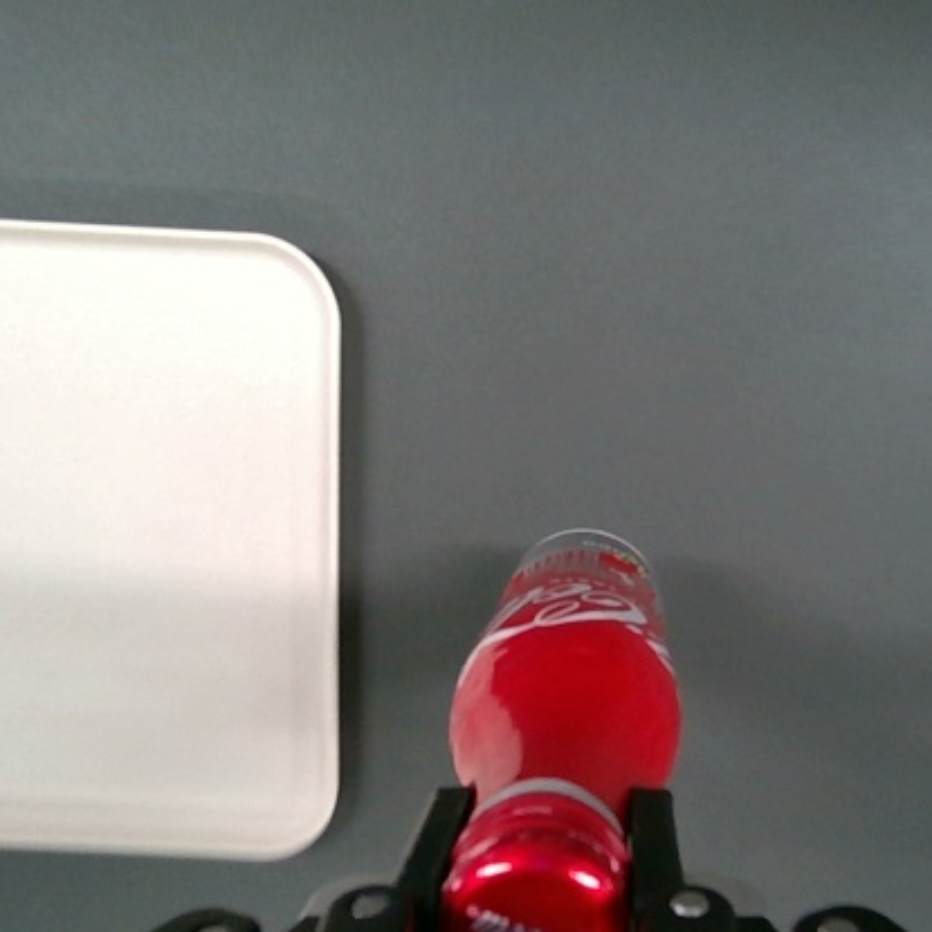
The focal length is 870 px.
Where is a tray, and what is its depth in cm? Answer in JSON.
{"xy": [102, 405], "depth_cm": 34.6}
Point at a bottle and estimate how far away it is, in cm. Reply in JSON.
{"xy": [567, 697], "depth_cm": 17.6}
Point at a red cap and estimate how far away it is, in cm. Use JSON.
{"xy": [535, 888], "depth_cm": 12.3}
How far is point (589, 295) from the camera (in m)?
0.345
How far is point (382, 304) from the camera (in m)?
0.344
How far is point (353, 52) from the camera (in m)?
0.331
